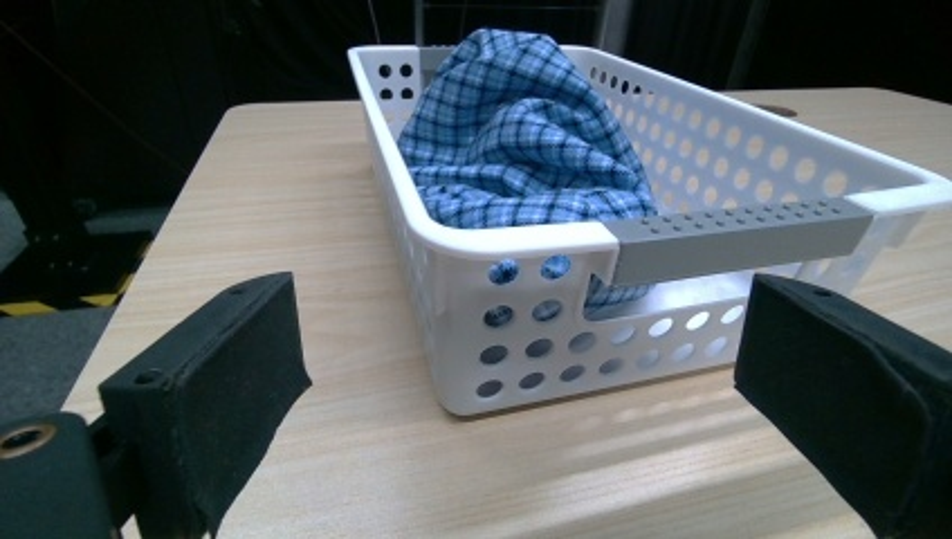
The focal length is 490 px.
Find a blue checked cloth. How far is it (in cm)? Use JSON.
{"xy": [522, 147], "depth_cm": 20.4}
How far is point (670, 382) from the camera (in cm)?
18.0
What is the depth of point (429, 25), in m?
2.014
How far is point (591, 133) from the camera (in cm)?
21.6
